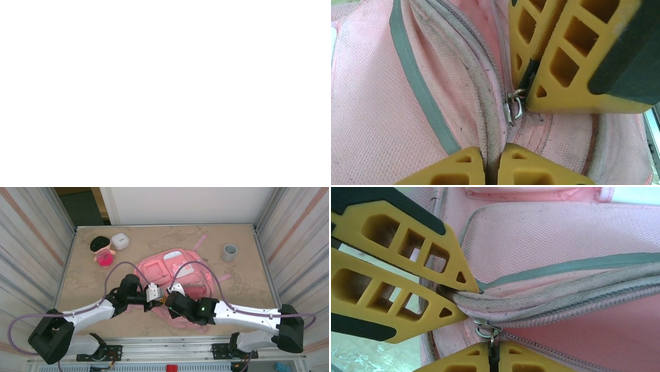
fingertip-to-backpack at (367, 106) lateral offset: left: 3.3 inches
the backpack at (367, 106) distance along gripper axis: 2.5 inches
